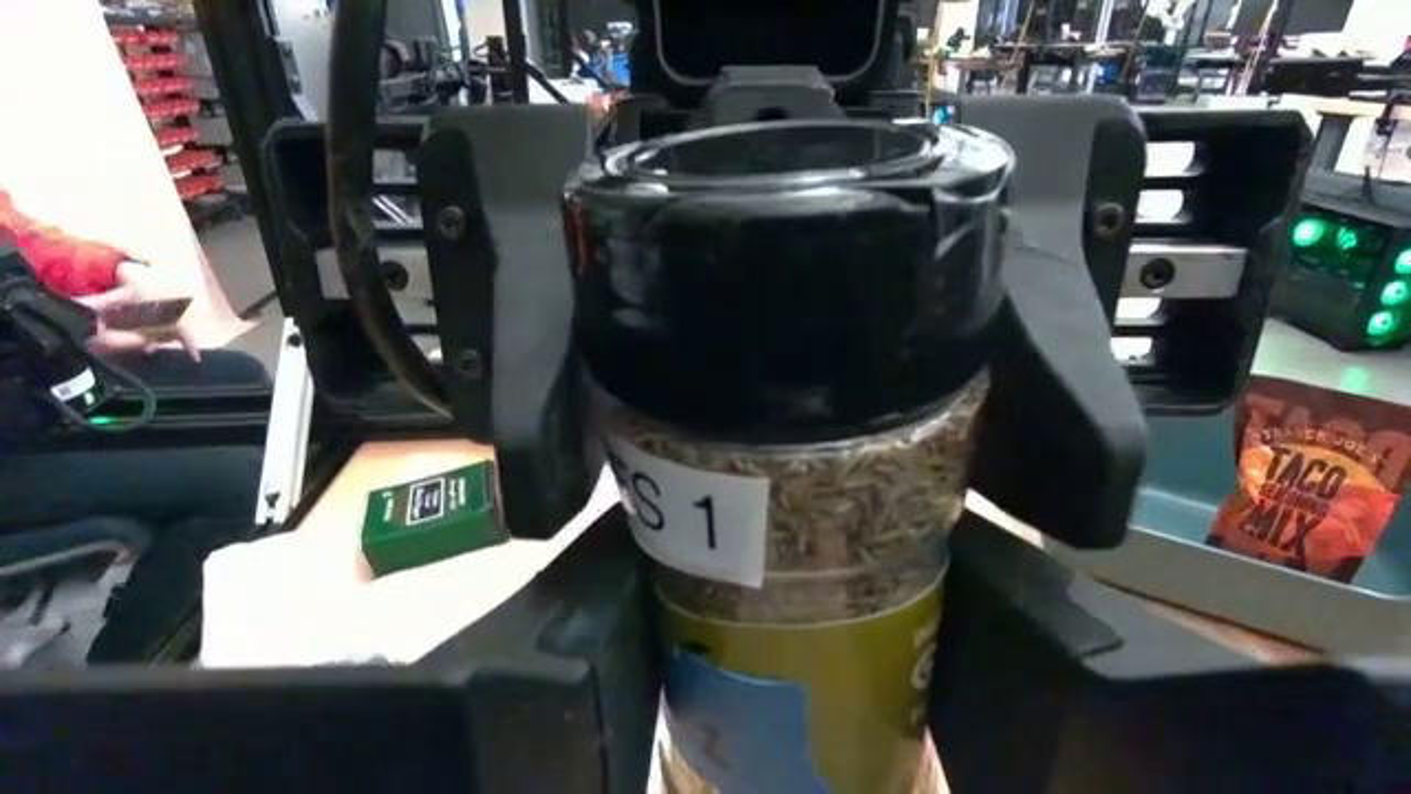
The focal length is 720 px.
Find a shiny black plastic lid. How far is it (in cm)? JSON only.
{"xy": [785, 241], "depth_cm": 5.6}
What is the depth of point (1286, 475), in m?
0.385
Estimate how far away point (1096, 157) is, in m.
0.107
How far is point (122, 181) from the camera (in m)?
1.992
